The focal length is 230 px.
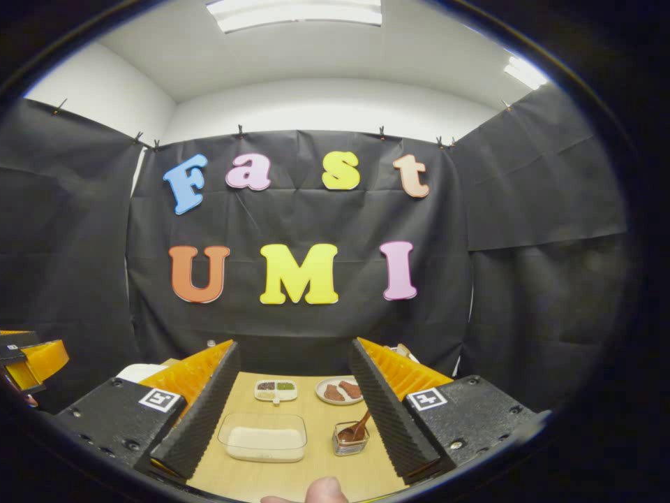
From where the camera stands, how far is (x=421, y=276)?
3.582 feet

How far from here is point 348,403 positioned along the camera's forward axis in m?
0.624

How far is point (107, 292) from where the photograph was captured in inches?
23.79

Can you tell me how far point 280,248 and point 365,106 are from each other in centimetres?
168.1

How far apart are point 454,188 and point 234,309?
1480 millimetres

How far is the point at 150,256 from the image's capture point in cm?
85.5

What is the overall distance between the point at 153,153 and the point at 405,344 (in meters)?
1.885

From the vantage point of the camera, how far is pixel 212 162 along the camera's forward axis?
102.7 cm

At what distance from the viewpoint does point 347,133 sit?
1.237m

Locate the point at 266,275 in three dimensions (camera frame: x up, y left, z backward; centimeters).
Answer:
(-12.8, 31.7, -100.4)

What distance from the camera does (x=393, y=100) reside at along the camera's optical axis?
5.536 ft

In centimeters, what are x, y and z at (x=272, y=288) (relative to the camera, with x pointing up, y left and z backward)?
(-19.3, 28.4, -99.6)

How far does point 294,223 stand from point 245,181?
14.67 inches

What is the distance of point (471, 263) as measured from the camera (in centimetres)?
112.9

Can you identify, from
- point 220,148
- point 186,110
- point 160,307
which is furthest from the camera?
point 186,110

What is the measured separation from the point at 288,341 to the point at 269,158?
107.9 centimetres

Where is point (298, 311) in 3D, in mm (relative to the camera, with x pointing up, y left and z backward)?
(-309, 160, -983)

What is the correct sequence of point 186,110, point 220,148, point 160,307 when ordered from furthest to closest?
point 186,110 → point 220,148 → point 160,307

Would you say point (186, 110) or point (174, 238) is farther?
point (186, 110)

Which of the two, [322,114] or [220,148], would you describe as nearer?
[220,148]

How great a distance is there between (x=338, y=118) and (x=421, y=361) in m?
2.004

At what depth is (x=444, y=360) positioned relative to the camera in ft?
3.317
